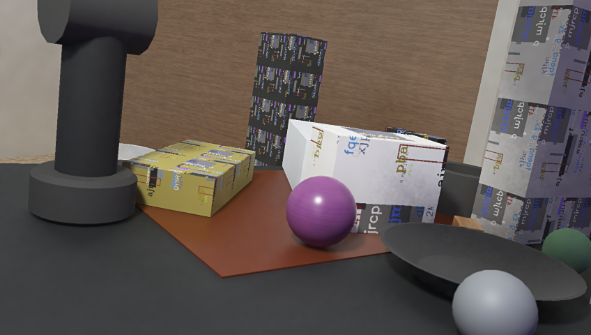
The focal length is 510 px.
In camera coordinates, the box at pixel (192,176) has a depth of 43.1 centimeters.
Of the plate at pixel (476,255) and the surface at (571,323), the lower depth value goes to the surface at (571,323).
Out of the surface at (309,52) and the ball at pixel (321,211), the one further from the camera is the surface at (309,52).
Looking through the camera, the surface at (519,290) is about 26.9 centimeters away.
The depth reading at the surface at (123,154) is 55.9 centimeters.
